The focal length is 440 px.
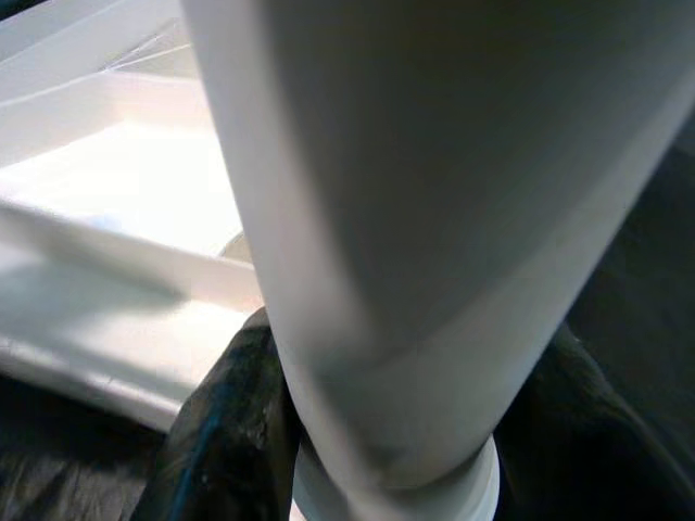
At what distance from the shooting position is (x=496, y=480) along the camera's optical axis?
7.1cm

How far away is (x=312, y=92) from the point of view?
3.8 cm

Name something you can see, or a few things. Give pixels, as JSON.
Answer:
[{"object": "leg", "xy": [414, 218]}]

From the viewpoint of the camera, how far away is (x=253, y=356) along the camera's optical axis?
65 millimetres

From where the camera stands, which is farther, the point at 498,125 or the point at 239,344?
the point at 239,344

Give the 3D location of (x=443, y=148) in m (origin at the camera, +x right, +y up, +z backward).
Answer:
(0.008, 0.009, -0.038)

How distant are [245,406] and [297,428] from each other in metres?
0.013

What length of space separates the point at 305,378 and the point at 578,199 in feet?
0.126

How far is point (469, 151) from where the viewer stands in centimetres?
3.9

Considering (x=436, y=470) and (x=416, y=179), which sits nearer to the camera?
(x=416, y=179)

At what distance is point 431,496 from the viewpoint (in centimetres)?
6.6

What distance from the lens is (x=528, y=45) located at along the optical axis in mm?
34

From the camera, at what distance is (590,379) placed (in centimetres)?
6.1

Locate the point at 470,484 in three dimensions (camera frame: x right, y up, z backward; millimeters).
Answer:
(19, -35, -67)

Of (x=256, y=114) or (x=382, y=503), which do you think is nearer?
(x=256, y=114)

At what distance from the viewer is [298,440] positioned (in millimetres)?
68

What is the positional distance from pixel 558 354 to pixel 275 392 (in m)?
0.041
